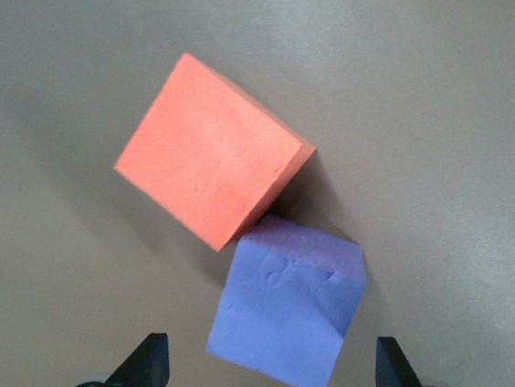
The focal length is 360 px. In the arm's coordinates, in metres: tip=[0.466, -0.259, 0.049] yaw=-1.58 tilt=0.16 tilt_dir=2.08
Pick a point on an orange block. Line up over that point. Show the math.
Orange block: pixel (210, 185)
Going straight down, the gripper lands at: (272, 354)
Offset right in the image ~ -0.025 m
Offset up in the image ~ 0.080 m
Image right, in the arm's axes = (cos(yaw), sin(yaw)) = (cos(-1.58), sin(-1.58)) = (-0.009, -1.000)
Image up, in the arm's axes = (-sin(yaw), cos(yaw)) = (1.000, -0.009)
Move = offset right * image right + offset up * image up = -0.025 * (-0.009, -1.000) + 0.080 * (1.000, -0.009) = (0.080, 0.024) m
Target = tip + move = (0.466, -0.259) + (0.080, 0.024) = (0.546, -0.235) m
Distance to move = sqrt(0.080**2 + 0.024**2) = 0.084 m
Lined up to begin with (within 0.02 m)? 0.084 >= 0.02, so no
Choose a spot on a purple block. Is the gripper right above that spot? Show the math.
Purple block: pixel (289, 313)
Going straight down, the gripper lands at: (272, 354)
Offset right in the image ~ 0.008 m
Offset up in the image ~ 0.022 m
Image right, in the arm's axes = (cos(yaw), sin(yaw)) = (cos(-1.58), sin(-1.58)) = (-0.009, -1.000)
Image up, in the arm's axes = (-sin(yaw), cos(yaw)) = (1.000, -0.009)
Move = offset right * image right + offset up * image up = 0.008 * (-0.009, -1.000) + 0.022 * (1.000, -0.009) = (0.022, -0.008) m
Target = tip + move = (0.466, -0.259) + (0.022, -0.008) = (0.488, -0.267) m
Distance to move = sqrt(0.022**2 + (-0.008)**2) = 0.023 m
Lined up (within 0.02 m)? 0.023 >= 0.02, so no
